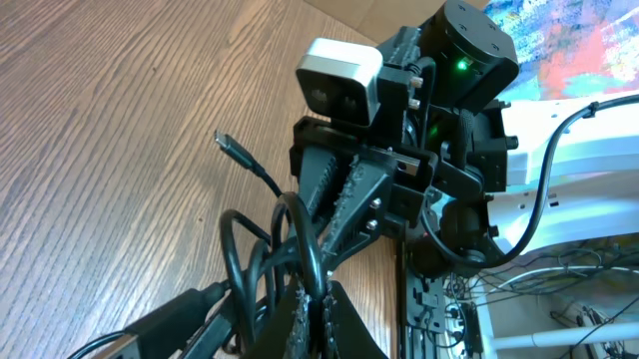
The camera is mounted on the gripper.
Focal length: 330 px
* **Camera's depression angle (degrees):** 50
